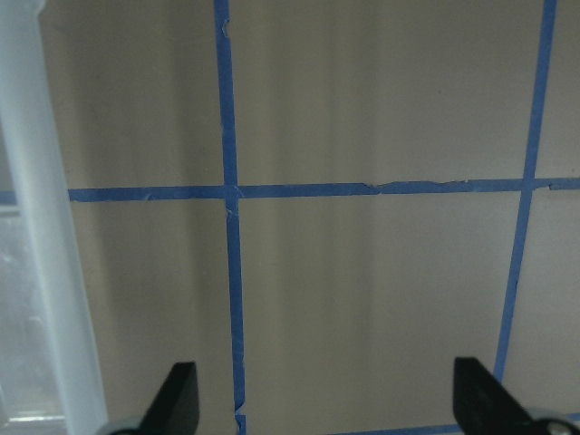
**Is the point at 403,295 farther from the camera than the point at 53,26? Reply YES or NO.**
YES.

**Which one is farther, camera-wise: the point at 237,225 or the point at 481,336? Reply in plain English.**
The point at 481,336 sits farther back.

**At what distance from the camera does the point at 237,385 appear? Reply in plain English.**
Estimated at 37.2 centimetres.

**Find the real distance, not the image one, between the point at 237,225 and the point at 403,295. Reply in plain English.**
About 15.4 centimetres apart.

**How far is the point at 349,313 located from the point at 257,317? Reply in plain English.**
Best guess: 7.8 centimetres.

**What's the spatial distance between the point at 237,385 and the point at 53,26? Reply in plain English.**
The distance is about 31.0 centimetres.

**Please verify whether the lens is less than 64 centimetres from the point at 257,317. Reply YES or NO.**
YES.

